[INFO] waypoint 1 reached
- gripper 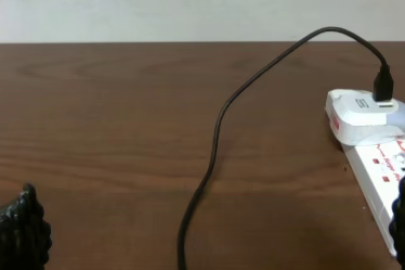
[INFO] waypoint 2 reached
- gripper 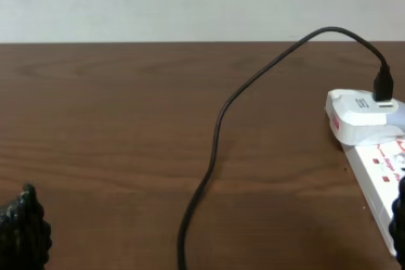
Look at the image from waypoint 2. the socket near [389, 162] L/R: Right
